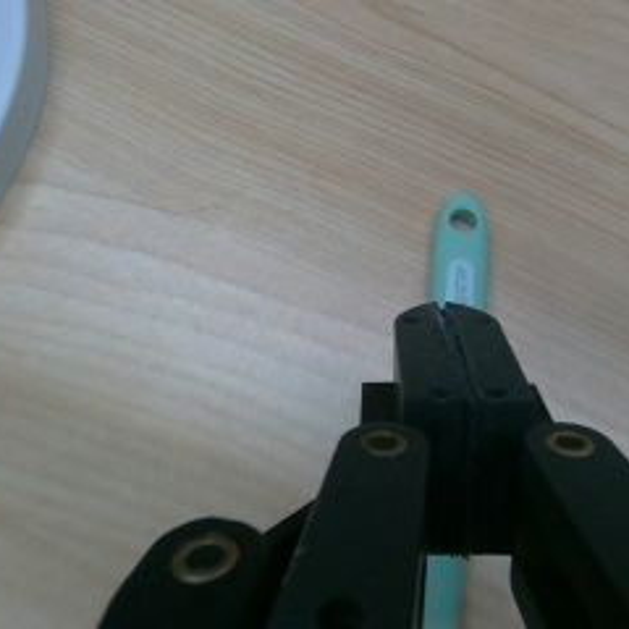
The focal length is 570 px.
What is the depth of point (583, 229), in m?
0.162
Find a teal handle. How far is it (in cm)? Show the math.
Location: (459, 247)
Opposite edges: (433, 250), (488, 250)
Span in pixels = 488 - 433 = 55 px
True span ≈ 1.5 cm
Distance from the camera = focal length × true span / span in pixels = 570 × 1.5 / 55 = 15.5 cm
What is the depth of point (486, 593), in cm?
12.2
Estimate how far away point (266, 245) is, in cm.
15.7
